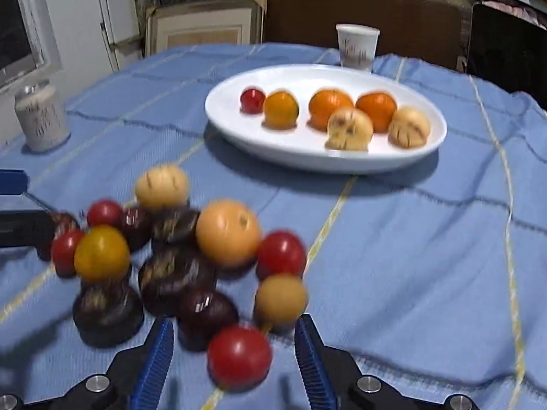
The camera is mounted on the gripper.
Q: An arrow in the image starts at the paper cup at (356, 42) and ends at the red tomato at (237, 353). Ignoring vertical movement, which way does it point, left or right?
A. right
B. left
A: B. left
Q: If the image is cropped to the columns between its left edge and the red tomato at (237, 353)'s center, is the paper cup at (356, 42)'s center inside the crop?
A. no
B. yes
A: A. no
Q: To make the paper cup at (356, 42) as far from the camera as the red tomato at (237, 353), which way would the paper cup at (356, 42) need to move, away from the camera or toward the camera?
A. away from the camera
B. toward the camera
A: B. toward the camera
Q: Is the sign of range_to(the red tomato at (237, 353)) minus range_to(the paper cup at (356, 42)) negative or positive?
A. negative
B. positive
A: A. negative
